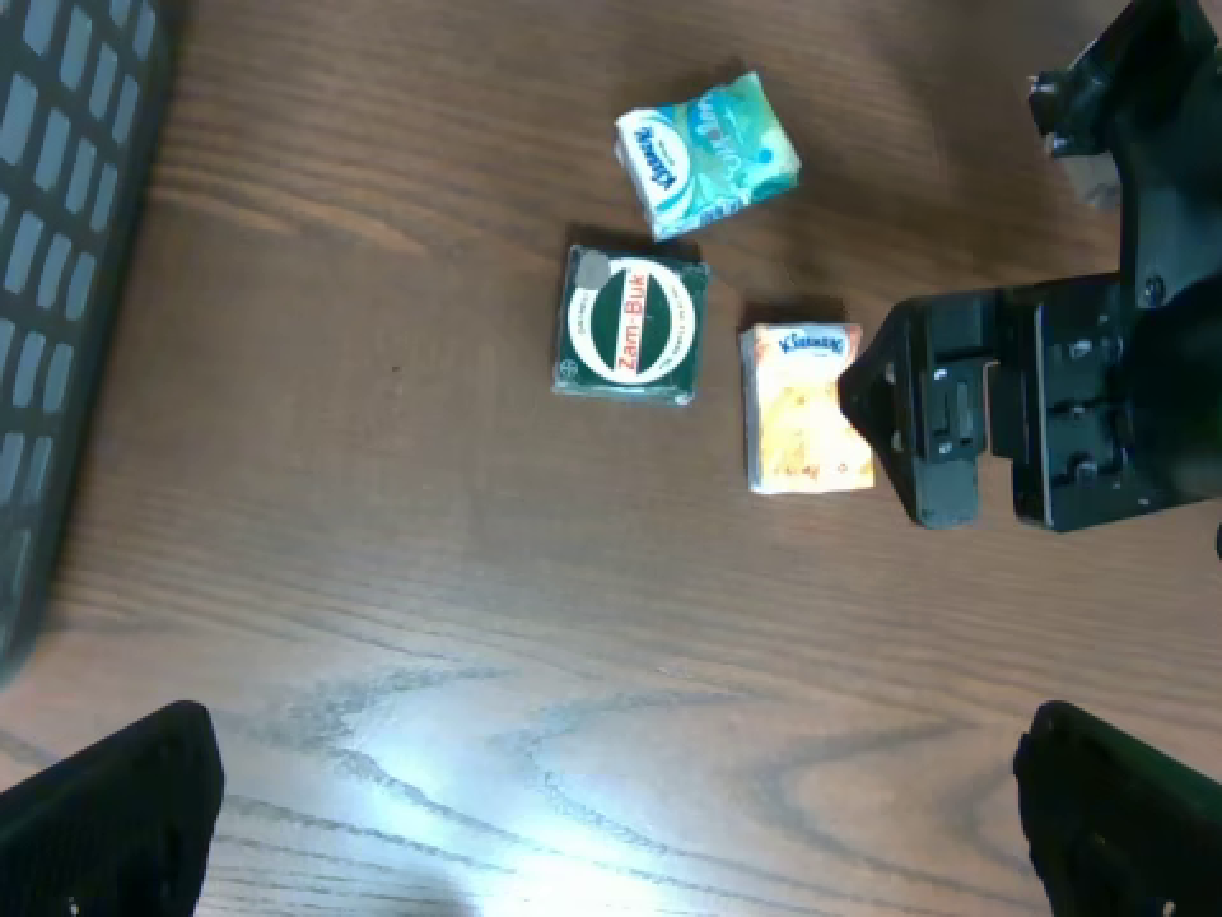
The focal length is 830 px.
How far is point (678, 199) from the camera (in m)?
0.35
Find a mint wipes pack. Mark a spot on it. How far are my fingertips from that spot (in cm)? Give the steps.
Where the fingertips would meet: pixel (604, 753), depth ≈ 9.5 cm
Mint wipes pack: pixel (703, 151), depth ≈ 35.8 cm
Ahead = object depth - fingertip depth = 35.8 - 9.5 = 26.3 cm
Right of the fingertips ≈ 4.1 cm
Down from the fingertips ≈ -16.7 cm
Straight-line distance = √(ahead² + right² + down²) = √(26.3² + 4.1² + (-16.7)²) = 31.4 cm
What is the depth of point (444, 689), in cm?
36.7
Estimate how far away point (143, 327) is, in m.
0.36
